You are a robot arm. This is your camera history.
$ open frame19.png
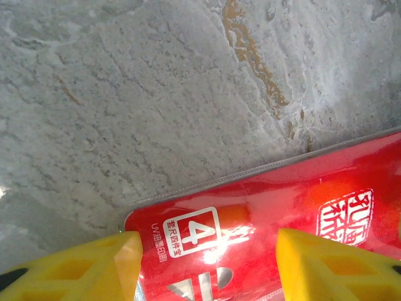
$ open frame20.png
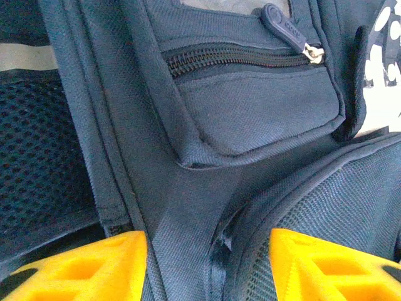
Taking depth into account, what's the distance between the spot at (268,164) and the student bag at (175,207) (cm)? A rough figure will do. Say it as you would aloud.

five centimetres

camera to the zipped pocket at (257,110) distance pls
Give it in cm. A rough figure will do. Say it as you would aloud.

ten centimetres

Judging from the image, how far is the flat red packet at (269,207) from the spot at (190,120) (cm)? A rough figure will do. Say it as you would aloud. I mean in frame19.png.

five centimetres

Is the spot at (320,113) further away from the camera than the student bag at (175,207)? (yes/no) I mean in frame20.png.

yes

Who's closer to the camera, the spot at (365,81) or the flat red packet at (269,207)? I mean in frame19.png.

the flat red packet at (269,207)

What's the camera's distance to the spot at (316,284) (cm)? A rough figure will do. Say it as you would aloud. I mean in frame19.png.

six centimetres

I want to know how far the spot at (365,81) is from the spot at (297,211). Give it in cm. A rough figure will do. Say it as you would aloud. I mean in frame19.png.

eight centimetres

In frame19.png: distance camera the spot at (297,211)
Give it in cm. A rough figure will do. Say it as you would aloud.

eleven centimetres

